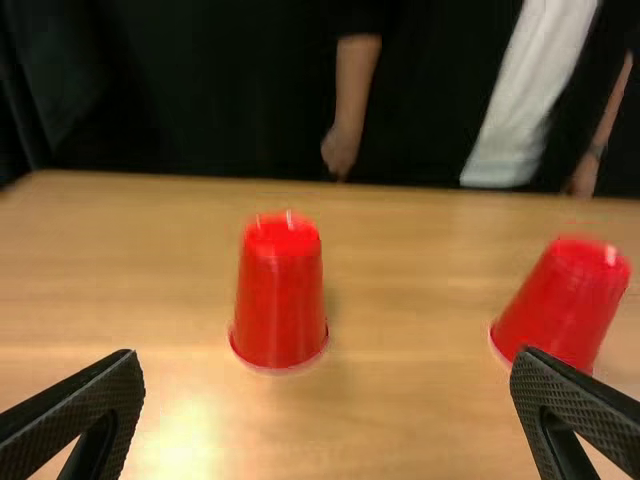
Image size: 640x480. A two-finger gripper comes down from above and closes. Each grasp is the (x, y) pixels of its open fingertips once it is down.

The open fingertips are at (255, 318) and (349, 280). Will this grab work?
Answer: No

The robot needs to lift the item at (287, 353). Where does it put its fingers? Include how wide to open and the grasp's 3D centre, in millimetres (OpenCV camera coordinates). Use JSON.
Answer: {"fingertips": [[224, 272], [334, 274]], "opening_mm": 89, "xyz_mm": [-35, 29, 320]}

